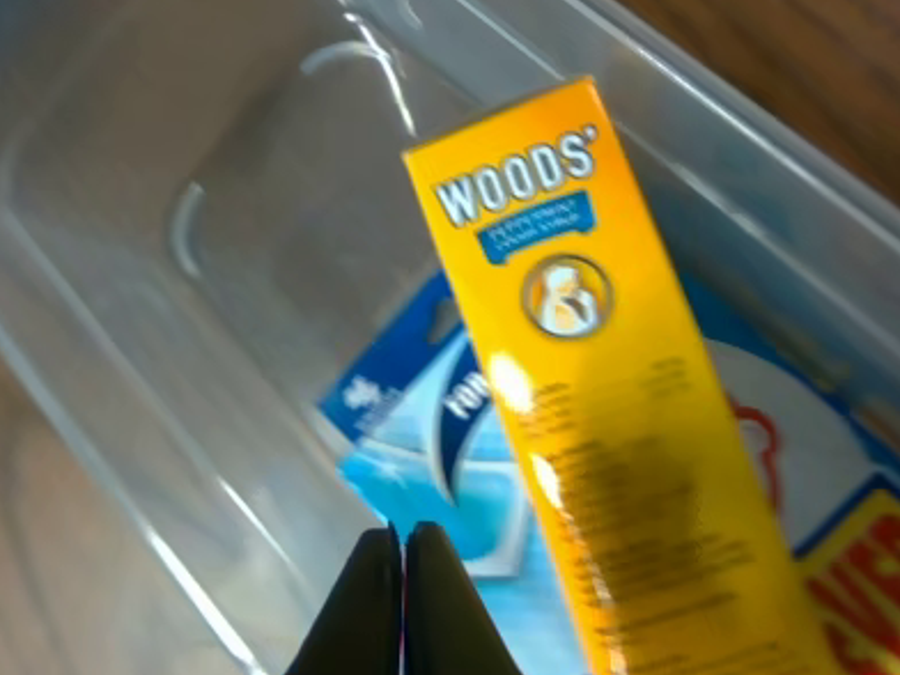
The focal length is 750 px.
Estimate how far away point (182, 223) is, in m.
0.265
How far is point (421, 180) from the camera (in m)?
0.150
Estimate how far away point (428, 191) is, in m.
0.150
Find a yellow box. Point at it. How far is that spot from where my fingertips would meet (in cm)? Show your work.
Where the fingertips would meet: pixel (400, 585), depth: about 9.5 cm
Yellow box: pixel (708, 650), depth: about 12.7 cm
Ahead = object depth - fingertip depth = 12.7 - 9.5 = 3.2 cm
Right of the fingertips: about 5.3 cm
Down from the fingertips: about 2.3 cm
Total distance = sqrt(ahead^2 + right^2 + down^2) = sqrt(3.2^2 + 5.3^2 + 2.3^2) = 6.6 cm
